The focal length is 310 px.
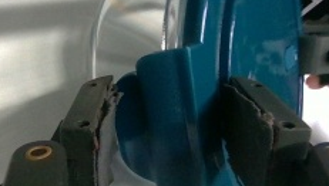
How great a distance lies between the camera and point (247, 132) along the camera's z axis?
0.09 meters

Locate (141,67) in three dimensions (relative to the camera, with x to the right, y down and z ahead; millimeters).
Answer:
(-7, -8, 95)

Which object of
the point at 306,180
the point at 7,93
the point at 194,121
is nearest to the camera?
the point at 306,180

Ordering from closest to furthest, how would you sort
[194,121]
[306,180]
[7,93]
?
[306,180]
[194,121]
[7,93]

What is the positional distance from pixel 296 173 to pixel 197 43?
44 millimetres

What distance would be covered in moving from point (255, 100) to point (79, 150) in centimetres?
5.0

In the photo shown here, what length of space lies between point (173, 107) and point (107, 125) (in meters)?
0.02

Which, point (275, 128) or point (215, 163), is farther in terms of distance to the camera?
point (215, 163)

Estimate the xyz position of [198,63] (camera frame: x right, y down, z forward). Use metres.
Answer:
(0.010, -0.009, 0.092)

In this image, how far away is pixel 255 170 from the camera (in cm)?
8.1

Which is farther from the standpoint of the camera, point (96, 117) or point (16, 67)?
point (16, 67)

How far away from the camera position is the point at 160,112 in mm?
96

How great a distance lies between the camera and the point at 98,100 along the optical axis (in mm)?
90

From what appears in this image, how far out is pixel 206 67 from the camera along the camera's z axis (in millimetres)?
95

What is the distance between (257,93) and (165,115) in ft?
0.09

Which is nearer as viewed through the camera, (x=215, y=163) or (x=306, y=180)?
(x=306, y=180)

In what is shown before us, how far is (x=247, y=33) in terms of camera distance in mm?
140

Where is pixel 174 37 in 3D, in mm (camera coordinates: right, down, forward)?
(3, -18, 98)

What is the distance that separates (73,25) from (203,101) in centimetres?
12.4

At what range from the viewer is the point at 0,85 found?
13.7cm

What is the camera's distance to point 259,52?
0.529 ft

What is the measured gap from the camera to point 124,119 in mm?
109

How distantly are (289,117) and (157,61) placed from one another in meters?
0.04
